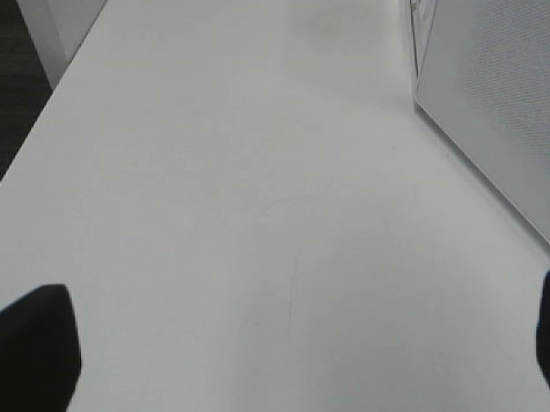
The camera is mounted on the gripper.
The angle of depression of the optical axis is 51 degrees.
